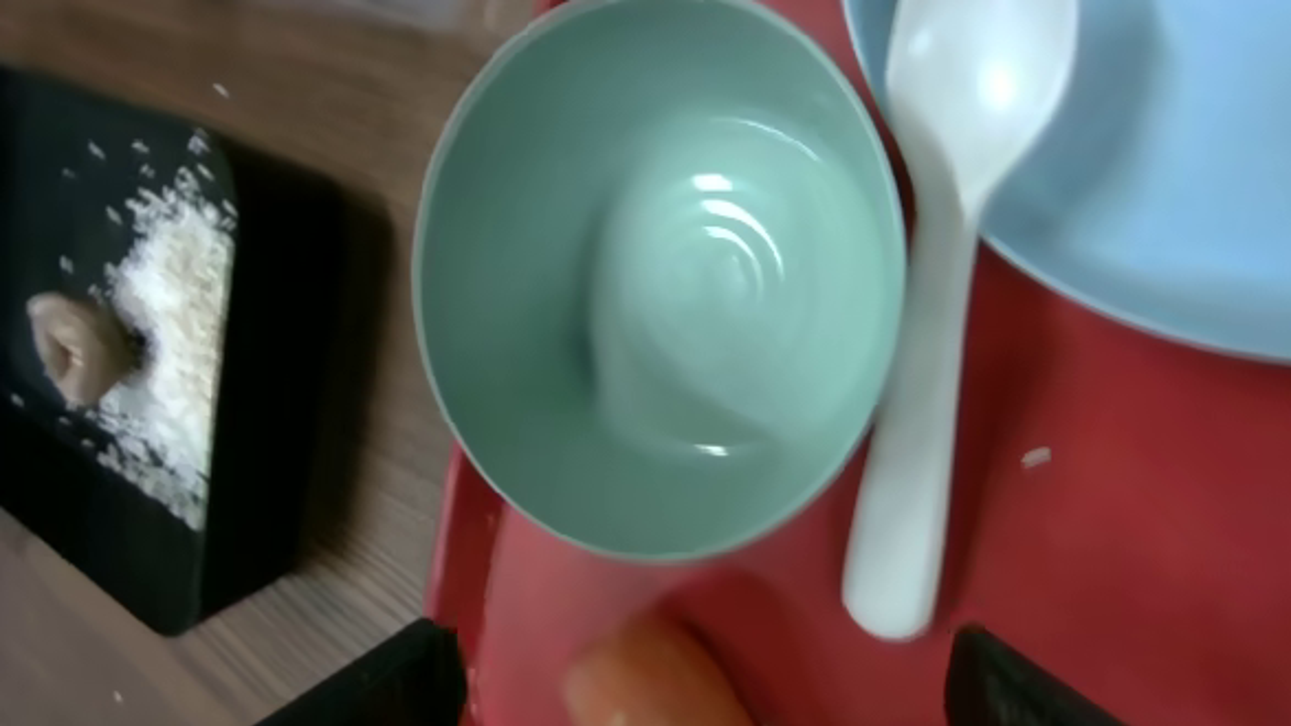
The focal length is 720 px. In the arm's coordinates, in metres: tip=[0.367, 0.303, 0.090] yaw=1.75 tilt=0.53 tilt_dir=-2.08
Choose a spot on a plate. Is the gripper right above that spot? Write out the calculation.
Plate: pixel (1232, 152)
Spot straight below the gripper: (852, 496)
Gap right in the picture ~ 0.074 m
Gap up in the picture ~ 0.079 m
Picture right, in the arm's axes = (cos(yaw), sin(yaw)) = (cos(1.75), sin(1.75)) = (-0.178, 0.984)
Picture up, in the arm's axes = (-sin(yaw), cos(yaw)) = (-0.984, -0.178)
Move = gap right * picture right + gap up * picture up = 0.074 * (-0.178, 0.984) + 0.079 * (-0.984, -0.178) = (-0.091, 0.059) m
Goal = tip + move = (0.367, 0.303) + (-0.091, 0.059) = (0.276, 0.362) m
Length of the move = sqrt((-0.091)**2 + 0.059**2) = 0.108 m
Lined up (within 0.02 m)? 0.108 >= 0.02, so no
